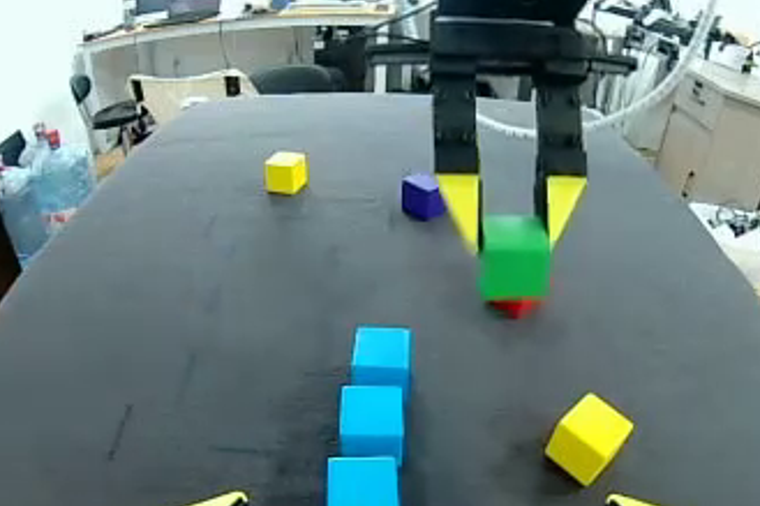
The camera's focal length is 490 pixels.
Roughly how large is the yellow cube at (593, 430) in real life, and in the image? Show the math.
Physical size ~ 3.9 cm
Edge pixels: (564, 467), (612, 407)
Size in pixels = sqrt((612 - 564)**2 + (467 - 407)**2) = 77 px
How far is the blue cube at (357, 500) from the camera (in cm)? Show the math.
Physical size ~ 3.1 cm
Edge pixels: (326, 500), (398, 500)
Size in pixels = 398 - 326 = 72 px
Distance from the camera = focal length * physical size / size in pixels = 490 * 3.1 / 72 = 21.1 cm
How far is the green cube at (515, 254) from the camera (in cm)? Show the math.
Physical size ~ 4.0 cm
Edge pixels: (515, 216), (515, 299)
Size in pixels = 299 - 216 = 83 px
Distance from the camera = focal length * physical size / size in pixels = 490 * 4.0 / 83 = 23.6 cm
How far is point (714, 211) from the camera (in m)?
1.749
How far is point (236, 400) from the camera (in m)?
0.266
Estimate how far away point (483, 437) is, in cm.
26.0
